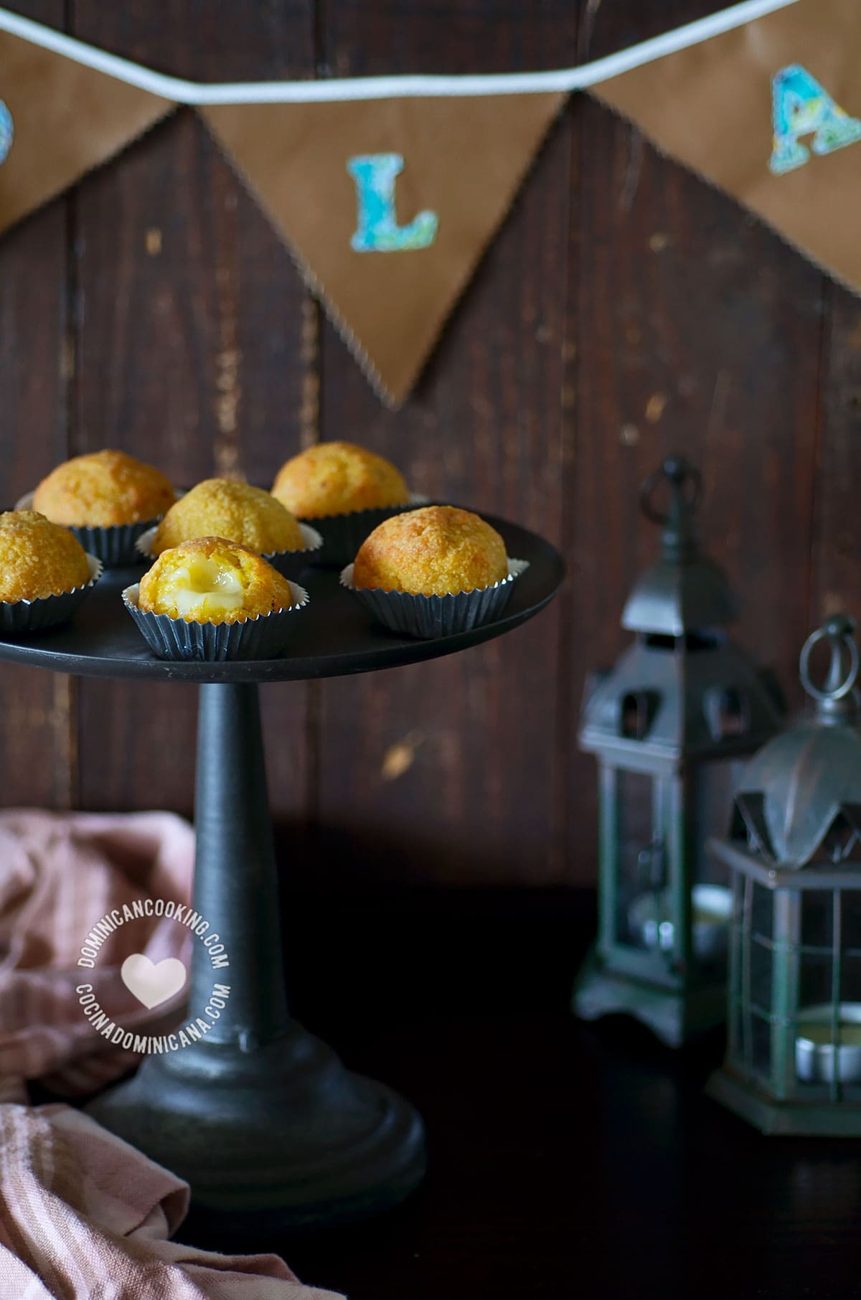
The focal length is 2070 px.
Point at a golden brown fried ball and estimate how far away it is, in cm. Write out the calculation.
Pixel: (212, 582)
Edge pixels: (140, 581), (289, 585)
Span in pixels = √((289 - 140)² + (585 - 581)²) = 149 px
Real span ≈ 4.2 cm
Depth = focal length × real span / span in pixels = 2070 × 4.2 / 149 = 58.3 cm
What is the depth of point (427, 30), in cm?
80.7
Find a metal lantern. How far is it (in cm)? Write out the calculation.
Pixel: (667, 784)
Edge pixels: (657, 1034), (688, 467)
Span in pixels = √((688 - 657)² + (1034 - 467)²) = 568 px
Real span ≈ 21.0 cm
Depth = focal length × real span / span in pixels = 2070 × 21.0 / 568 = 76.5 cm
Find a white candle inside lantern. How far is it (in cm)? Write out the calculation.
Pixel: (700, 920)
Edge pixels: (630, 923), (729, 918)
Span in pixels = √((729 - 630)² + (923 - 918)²) = 99 px
Real span ≈ 3.8 cm
Depth = focal length × real span / span in pixels = 2070 × 3.8 / 99 = 79.5 cm
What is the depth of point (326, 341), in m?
0.836
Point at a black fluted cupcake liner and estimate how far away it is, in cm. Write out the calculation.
Pixel: (437, 606)
Edge pixels: (366, 608), (510, 598)
Span in pixels = √((510 - 366)² + (608 - 598)²) = 144 px
Real span ≈ 4.3 cm
Depth = focal length × real span / span in pixels = 2070 × 4.3 / 144 = 61.8 cm
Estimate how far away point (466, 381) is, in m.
0.840
